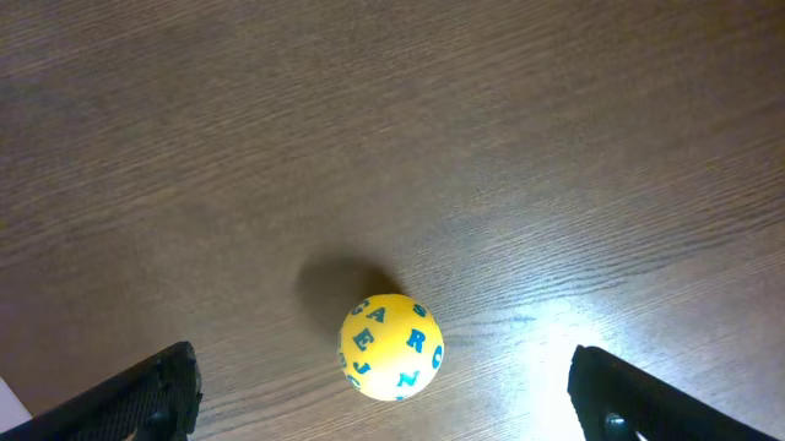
Question: Please report the distance between the fingertips and the yellow ball. A rough figure will do. Answer in a sentence.
Answer: Distance from the claw tips to the yellow ball is estimated at 137 mm.

